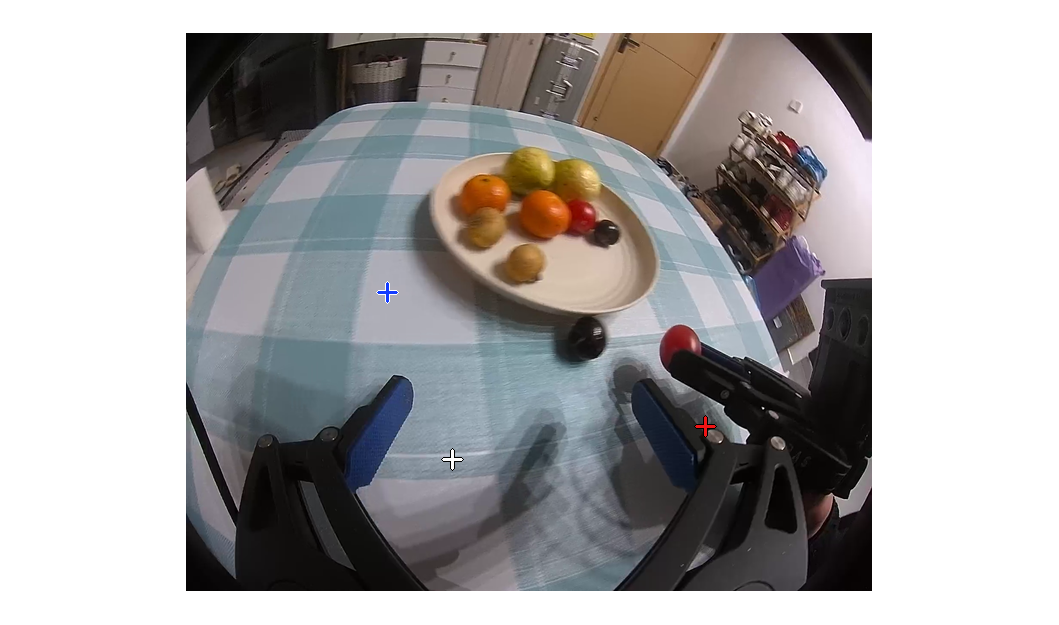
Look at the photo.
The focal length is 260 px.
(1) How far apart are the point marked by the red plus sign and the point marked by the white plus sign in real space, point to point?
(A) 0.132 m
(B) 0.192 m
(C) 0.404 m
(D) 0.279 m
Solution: B
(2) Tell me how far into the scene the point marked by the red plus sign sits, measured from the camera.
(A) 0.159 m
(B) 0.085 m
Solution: A
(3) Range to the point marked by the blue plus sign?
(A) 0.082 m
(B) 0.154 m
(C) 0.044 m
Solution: B
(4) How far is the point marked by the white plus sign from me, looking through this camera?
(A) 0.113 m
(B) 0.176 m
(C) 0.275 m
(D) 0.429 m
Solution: A
